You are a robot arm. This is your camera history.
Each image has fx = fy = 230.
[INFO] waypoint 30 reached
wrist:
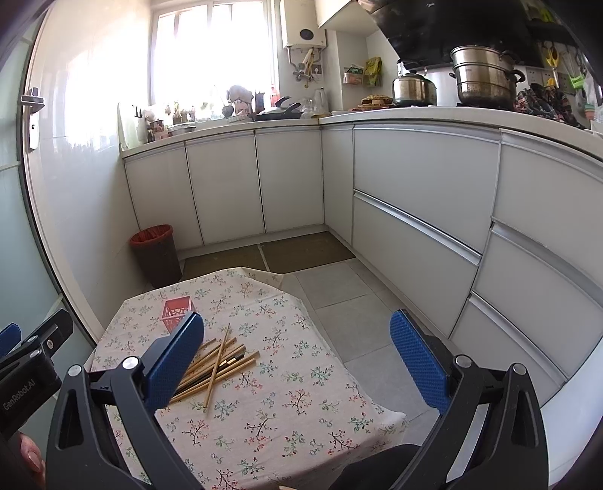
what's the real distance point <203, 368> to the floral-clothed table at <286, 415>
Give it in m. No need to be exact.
Straight line: 0.21 meters.

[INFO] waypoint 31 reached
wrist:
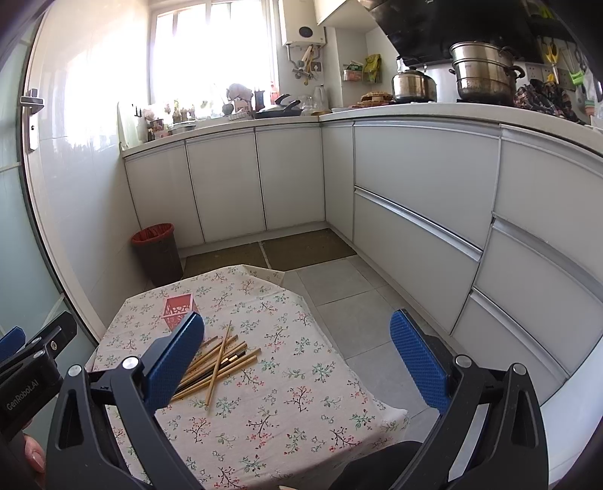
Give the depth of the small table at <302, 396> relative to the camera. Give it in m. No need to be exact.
0.37 meters from the camera.

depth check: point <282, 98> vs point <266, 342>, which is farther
The more distant is point <282, 98>.

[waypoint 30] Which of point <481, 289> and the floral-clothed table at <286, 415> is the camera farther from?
The farther one is point <481, 289>.

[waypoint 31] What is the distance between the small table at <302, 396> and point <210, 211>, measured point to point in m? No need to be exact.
Somewhere around 1.20 meters.

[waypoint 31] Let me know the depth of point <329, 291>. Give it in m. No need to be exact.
Depth: 1.05 meters.

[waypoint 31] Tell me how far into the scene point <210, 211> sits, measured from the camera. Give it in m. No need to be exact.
Looks like 1.32 meters.

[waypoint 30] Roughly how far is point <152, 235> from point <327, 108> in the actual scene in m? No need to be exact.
My estimate is 1.58 meters.

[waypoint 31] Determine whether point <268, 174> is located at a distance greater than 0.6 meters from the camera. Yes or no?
yes

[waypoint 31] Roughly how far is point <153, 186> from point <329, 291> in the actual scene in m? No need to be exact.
Straight line: 1.15 meters.

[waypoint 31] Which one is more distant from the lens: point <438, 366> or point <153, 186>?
Point <153, 186> is further away.

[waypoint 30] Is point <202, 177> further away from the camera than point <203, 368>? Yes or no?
yes

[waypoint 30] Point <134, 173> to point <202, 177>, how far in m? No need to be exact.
The distance is about 0.44 meters.

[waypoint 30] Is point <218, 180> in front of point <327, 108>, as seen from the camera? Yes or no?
yes

